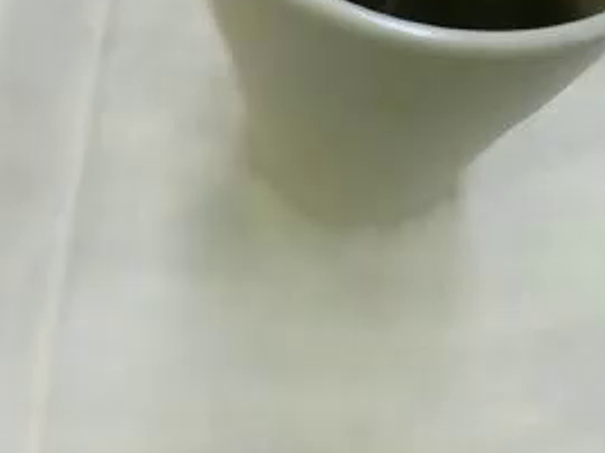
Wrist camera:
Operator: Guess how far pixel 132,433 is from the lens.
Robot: 24 cm
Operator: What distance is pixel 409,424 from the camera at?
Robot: 24 cm
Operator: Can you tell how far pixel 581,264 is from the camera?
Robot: 26 cm
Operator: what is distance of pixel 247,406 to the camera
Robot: 24 cm
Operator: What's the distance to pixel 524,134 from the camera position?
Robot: 27 cm
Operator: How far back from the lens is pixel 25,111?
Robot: 26 cm
